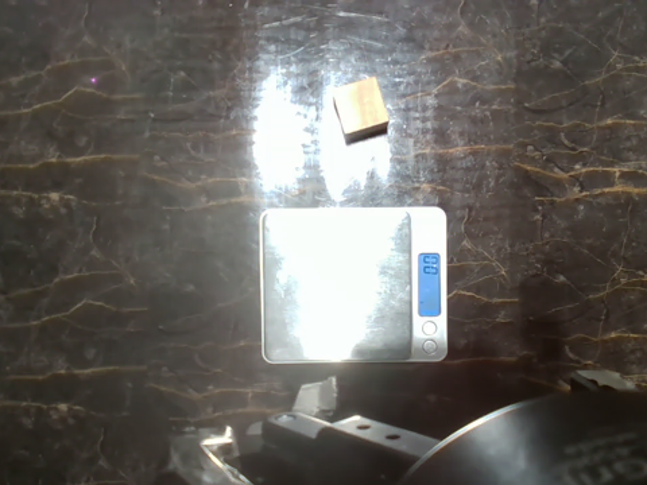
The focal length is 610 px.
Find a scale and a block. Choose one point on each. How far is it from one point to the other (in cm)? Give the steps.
Scale: pixel (352, 260), depth ≈ 41.8 cm
Block: pixel (357, 99), depth ≈ 39.4 cm
Gap in the image plane ≈ 10.5 cm
Depth gap = 41.8 − 39.4 = 2.4 cm
Distance = √(gap in the image plane² + depth gap²) = √(10.5² + 2.4²) = 10.8 cm
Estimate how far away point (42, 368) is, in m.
0.43
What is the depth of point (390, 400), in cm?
42.4
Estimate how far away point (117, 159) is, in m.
0.42
